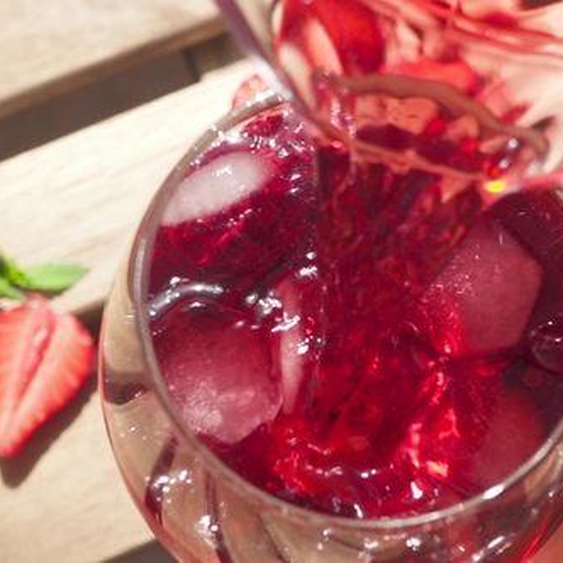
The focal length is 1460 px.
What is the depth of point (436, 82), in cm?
22.6
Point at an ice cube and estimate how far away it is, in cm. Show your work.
Location: (217, 370)
Endpoints: (178, 309), (253, 429)
Span in pixels = sqrt((253 - 178)**2 + (429 - 309)**2) = 142 px
Actual span ~ 2.4 cm
Depth = focal length * actual span / span in pixels = 1460 * 2.4 / 142 = 24.7 cm
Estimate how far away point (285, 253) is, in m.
0.260
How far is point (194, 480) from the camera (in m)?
0.233
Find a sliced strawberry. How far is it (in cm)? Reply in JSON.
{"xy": [31, 370], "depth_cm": 30.0}
